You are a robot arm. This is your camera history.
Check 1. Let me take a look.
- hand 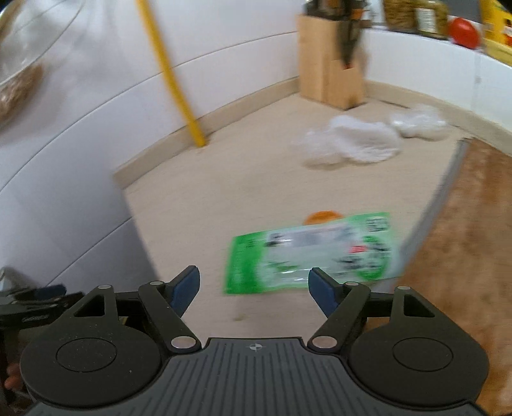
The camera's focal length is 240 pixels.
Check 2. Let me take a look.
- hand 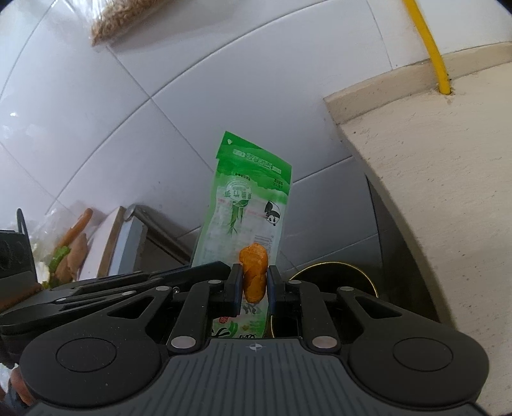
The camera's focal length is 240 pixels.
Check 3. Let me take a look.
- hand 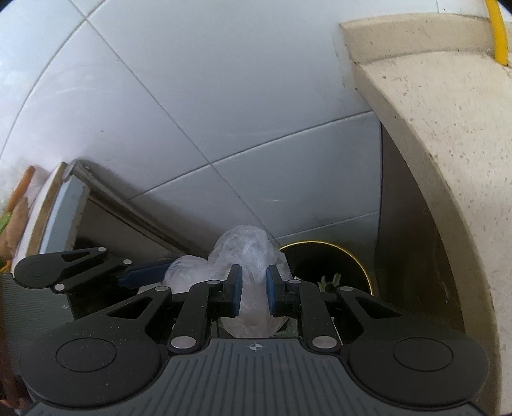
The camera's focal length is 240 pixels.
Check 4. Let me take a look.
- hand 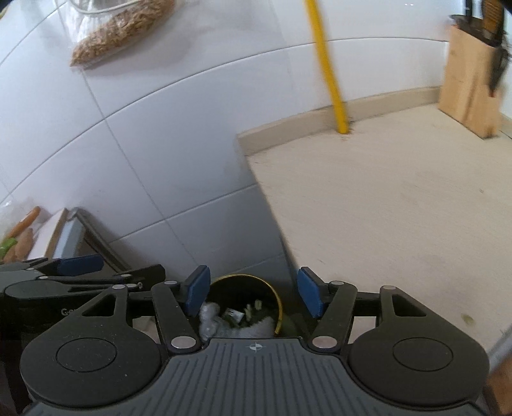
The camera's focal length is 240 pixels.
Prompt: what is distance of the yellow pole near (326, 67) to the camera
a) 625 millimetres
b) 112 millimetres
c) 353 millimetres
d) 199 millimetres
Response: c) 353 millimetres

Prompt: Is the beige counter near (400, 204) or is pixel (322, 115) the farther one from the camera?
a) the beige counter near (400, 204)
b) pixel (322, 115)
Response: b) pixel (322, 115)

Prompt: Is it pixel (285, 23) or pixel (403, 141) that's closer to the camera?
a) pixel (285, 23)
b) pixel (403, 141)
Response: a) pixel (285, 23)

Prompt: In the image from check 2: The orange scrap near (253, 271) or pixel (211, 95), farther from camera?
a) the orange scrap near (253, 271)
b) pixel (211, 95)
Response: b) pixel (211, 95)

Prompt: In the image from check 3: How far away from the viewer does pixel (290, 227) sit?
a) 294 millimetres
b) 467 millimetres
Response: b) 467 millimetres

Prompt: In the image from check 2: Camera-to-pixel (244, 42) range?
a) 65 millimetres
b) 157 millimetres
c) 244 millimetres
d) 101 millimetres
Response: c) 244 millimetres

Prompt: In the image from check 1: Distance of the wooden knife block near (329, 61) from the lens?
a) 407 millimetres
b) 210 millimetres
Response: a) 407 millimetres

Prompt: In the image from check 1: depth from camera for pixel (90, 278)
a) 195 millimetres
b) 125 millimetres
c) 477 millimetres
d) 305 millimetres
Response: c) 477 millimetres

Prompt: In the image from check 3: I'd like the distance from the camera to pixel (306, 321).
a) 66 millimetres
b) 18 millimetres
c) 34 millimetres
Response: a) 66 millimetres

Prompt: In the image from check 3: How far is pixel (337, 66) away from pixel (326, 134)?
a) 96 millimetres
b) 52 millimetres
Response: a) 96 millimetres

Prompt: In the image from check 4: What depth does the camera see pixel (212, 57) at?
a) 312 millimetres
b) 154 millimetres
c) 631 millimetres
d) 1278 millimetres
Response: a) 312 millimetres

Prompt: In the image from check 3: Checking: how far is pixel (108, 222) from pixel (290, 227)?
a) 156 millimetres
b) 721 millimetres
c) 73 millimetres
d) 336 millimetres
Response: d) 336 millimetres

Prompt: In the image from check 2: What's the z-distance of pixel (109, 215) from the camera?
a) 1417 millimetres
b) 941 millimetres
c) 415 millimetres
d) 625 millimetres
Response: c) 415 millimetres

